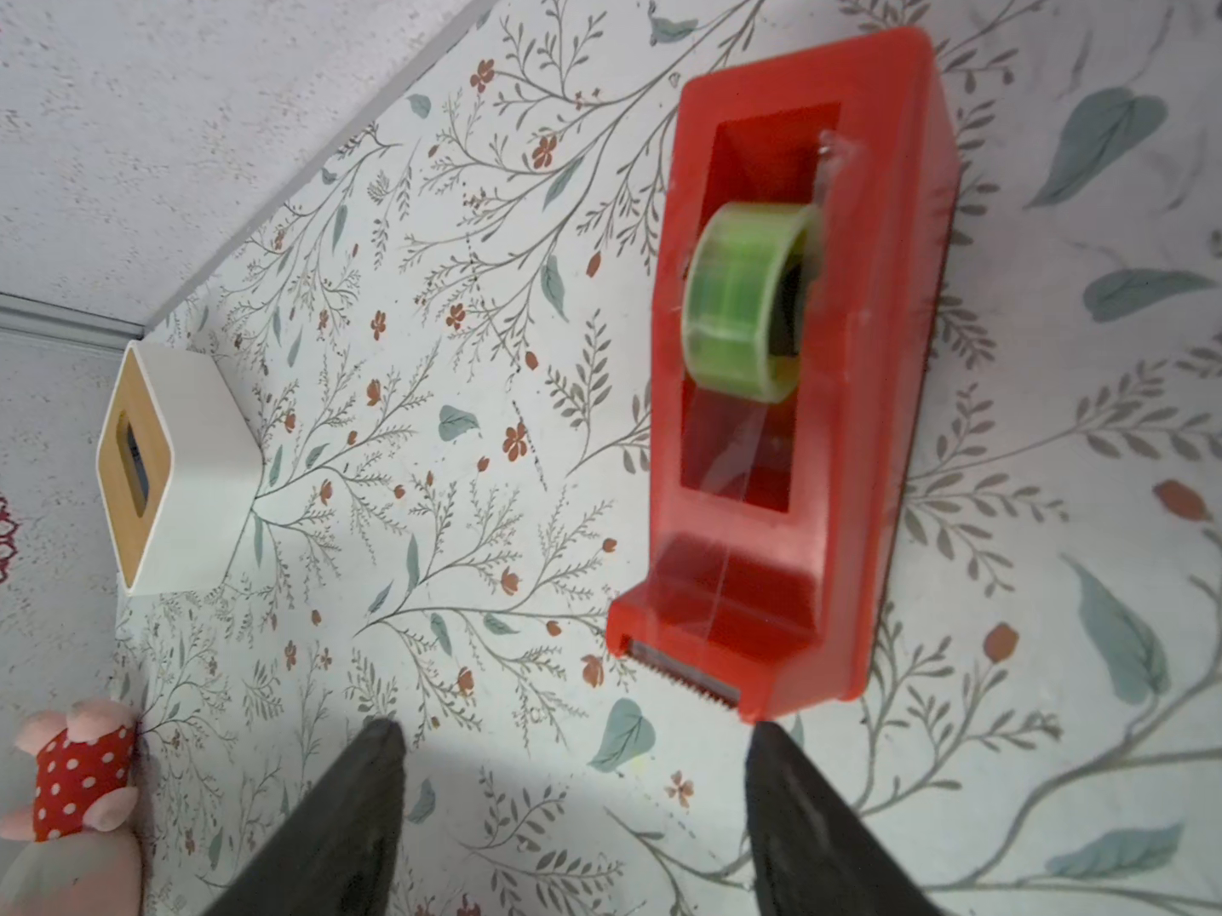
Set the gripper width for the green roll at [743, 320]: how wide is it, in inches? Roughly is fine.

Best guess: 1 inch.

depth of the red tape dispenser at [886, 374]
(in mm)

Estimated at 135 millimeters.

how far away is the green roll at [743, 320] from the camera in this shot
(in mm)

Estimated at 125 millimeters.

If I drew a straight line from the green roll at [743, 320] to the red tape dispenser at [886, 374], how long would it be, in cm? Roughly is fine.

It's about 4 centimeters.

